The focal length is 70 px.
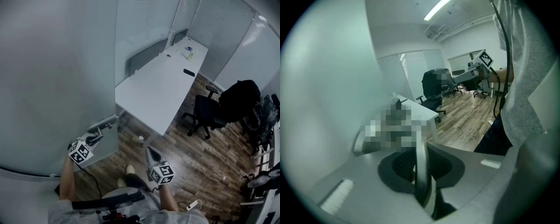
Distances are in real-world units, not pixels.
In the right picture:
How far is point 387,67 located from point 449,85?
2.57 meters

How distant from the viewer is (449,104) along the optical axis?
205.6cm

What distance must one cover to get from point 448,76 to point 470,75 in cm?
271.4

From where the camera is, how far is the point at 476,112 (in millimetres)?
1347

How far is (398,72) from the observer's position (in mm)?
2260

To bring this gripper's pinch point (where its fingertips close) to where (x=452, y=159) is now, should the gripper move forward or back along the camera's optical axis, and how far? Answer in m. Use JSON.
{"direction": "back", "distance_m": 0.061}

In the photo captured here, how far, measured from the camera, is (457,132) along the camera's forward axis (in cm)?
111.9

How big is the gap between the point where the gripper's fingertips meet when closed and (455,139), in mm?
1193

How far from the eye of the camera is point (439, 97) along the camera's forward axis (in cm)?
144.3

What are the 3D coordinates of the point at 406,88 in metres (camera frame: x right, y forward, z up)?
(-0.541, 2.579, 0.906)

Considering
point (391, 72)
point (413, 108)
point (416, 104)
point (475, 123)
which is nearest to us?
point (413, 108)

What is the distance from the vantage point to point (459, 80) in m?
0.22

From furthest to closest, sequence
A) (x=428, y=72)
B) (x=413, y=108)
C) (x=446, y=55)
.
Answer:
(x=446, y=55) > (x=428, y=72) > (x=413, y=108)

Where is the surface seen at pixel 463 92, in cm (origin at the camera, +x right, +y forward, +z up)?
(193.2, 251.8, 80.0)

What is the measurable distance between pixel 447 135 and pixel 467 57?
3.40 meters

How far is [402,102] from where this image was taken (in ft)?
4.12

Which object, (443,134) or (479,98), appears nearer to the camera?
(443,134)

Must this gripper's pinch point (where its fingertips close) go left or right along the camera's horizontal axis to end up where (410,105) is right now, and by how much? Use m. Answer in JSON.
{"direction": "left", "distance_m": 0.137}

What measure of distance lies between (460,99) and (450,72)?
2.04 meters

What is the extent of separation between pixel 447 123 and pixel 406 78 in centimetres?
221.8

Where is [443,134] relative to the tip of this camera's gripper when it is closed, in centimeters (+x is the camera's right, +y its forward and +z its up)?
(46.9, 109.2, -41.4)

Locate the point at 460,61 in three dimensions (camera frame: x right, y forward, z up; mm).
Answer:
(1985, 2435, 2391)

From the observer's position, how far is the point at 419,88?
283.8 cm

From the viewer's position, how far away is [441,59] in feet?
9.23

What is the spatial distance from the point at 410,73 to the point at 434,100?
171.8 centimetres

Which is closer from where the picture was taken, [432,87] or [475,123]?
[475,123]

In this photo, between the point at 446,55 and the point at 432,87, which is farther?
the point at 446,55
